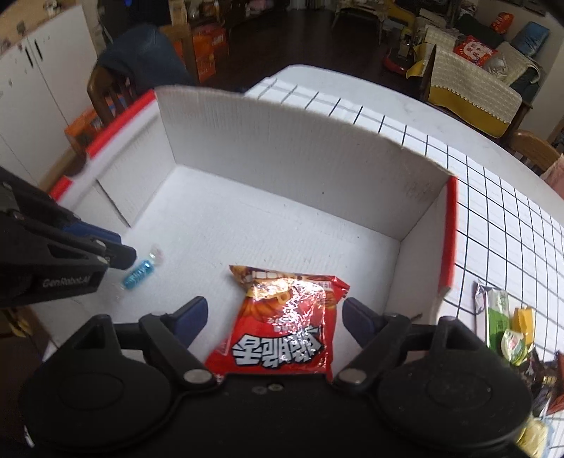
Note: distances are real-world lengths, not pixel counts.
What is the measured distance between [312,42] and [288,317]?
2857mm

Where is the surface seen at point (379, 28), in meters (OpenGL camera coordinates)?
(1.209, 2.498, -2.155)

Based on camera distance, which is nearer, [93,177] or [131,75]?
[93,177]

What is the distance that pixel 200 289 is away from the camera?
0.740 feet

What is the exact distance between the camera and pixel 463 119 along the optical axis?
1.359 m

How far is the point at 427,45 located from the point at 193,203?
2.376m

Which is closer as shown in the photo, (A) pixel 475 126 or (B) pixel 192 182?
(B) pixel 192 182

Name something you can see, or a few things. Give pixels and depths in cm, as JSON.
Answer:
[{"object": "red snack bag", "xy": [286, 324], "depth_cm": 18.3}, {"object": "checked tablecloth", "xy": [493, 197], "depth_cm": 29.3}, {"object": "candy", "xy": [139, 273], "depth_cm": 22.0}]

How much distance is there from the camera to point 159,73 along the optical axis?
1.825 feet

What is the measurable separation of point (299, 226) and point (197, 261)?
0.341ft

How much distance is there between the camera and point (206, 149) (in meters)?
0.256

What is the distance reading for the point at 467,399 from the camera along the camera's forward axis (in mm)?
39

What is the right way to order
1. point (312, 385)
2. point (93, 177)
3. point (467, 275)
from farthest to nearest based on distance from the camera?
point (467, 275) → point (93, 177) → point (312, 385)

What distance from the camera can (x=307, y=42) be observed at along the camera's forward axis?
2.119 m

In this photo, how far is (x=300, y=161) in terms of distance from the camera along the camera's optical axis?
0.225m

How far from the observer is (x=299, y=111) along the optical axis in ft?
0.602

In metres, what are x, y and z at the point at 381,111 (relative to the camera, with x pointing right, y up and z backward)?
(0.169, 0.210, -0.365)

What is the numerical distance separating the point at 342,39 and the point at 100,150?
309.5 centimetres
